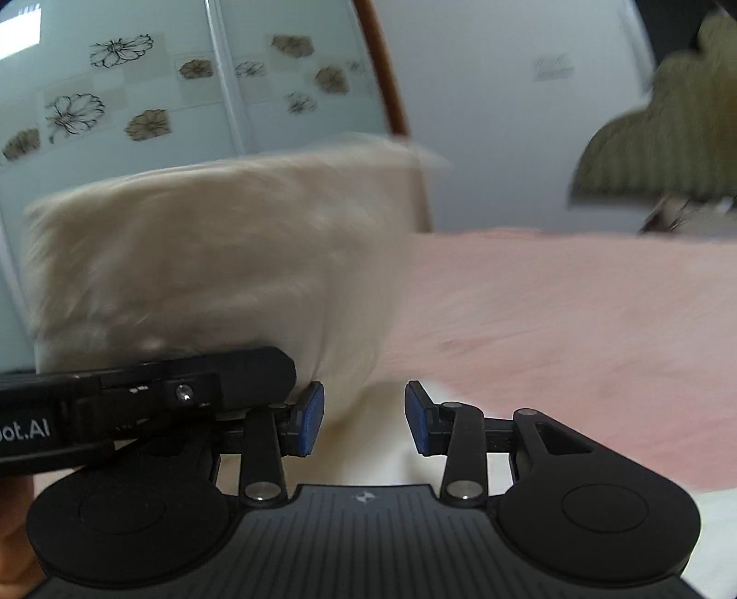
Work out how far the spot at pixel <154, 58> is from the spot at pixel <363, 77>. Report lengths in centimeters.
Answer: 97.2 centimeters
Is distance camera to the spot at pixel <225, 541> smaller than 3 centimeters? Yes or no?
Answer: No
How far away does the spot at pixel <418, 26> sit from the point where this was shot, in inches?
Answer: 46.7 inches
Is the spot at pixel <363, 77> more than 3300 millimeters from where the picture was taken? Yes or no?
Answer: No
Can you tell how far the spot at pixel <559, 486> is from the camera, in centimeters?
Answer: 5.4 centimeters
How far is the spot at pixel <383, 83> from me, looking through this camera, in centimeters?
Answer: 141.0 centimeters
